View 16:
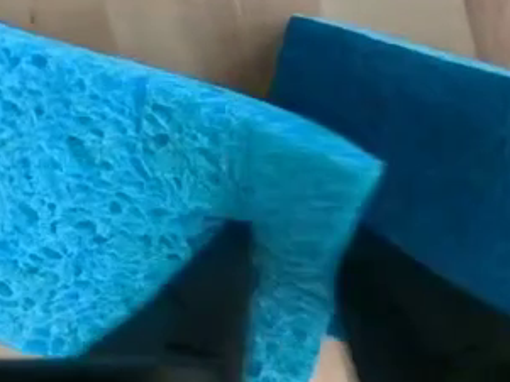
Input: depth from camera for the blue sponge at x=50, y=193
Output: 10.4 centimetres
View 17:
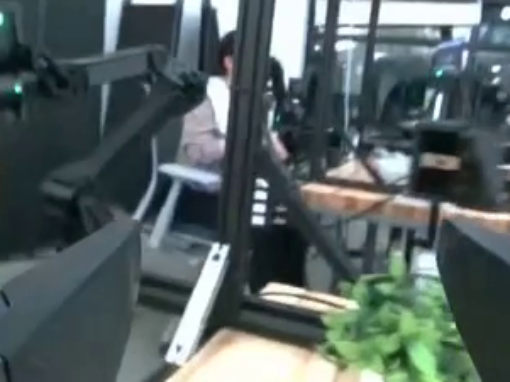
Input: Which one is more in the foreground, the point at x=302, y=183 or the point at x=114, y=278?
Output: the point at x=114, y=278
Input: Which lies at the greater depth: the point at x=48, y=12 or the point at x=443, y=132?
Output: the point at x=48, y=12
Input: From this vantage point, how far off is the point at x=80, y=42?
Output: 340.4 centimetres
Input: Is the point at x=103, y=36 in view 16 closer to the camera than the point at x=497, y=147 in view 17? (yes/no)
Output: yes
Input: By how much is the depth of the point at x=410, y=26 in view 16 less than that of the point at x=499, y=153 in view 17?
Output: 26.9 centimetres
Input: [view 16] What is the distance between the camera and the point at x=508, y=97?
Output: 9.7 centimetres
